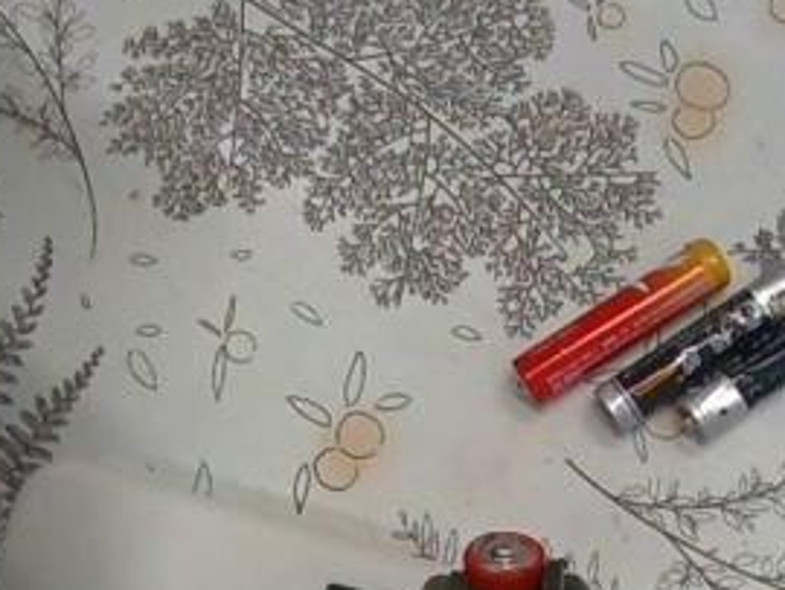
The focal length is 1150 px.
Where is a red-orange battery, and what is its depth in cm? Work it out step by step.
Location: (643, 306)
Edge pixels: (520, 386), (723, 255)
Span in pixels = √((723 − 520)² + (386 − 255)²) = 242 px
True span ≈ 4.4 cm
Distance = focal length × true span ÷ span in pixels = 1150 × 4.4 ÷ 242 = 20.9 cm
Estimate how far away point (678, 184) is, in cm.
22.1
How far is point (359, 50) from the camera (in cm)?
23.7
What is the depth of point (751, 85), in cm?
22.3
